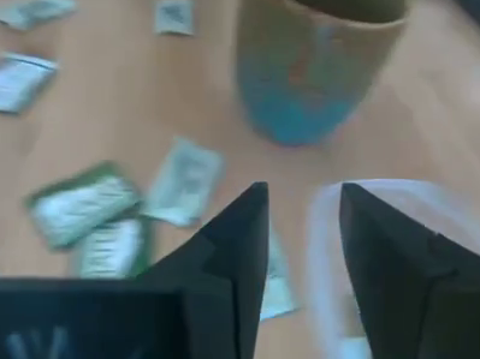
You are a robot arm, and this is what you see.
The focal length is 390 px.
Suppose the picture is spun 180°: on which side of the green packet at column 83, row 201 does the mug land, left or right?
Left

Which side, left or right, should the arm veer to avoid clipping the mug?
Left

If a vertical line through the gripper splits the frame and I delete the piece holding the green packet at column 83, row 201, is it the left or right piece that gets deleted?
Left

